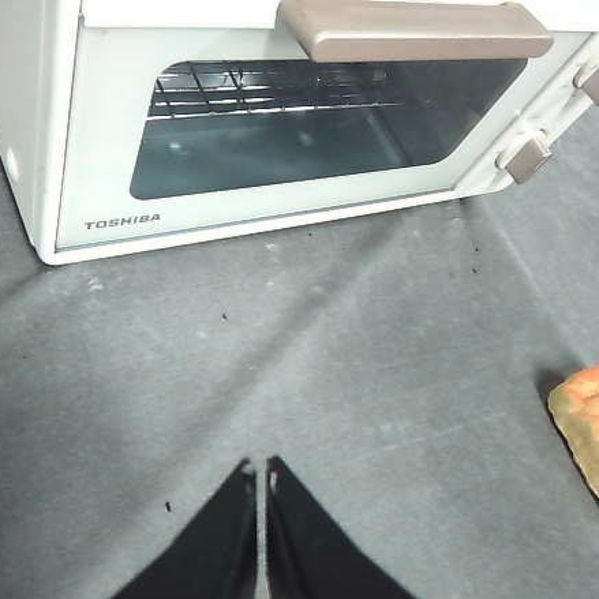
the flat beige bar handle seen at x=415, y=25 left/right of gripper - Right.
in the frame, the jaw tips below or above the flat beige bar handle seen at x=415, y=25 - Below.
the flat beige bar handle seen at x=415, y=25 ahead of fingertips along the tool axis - 161 mm.
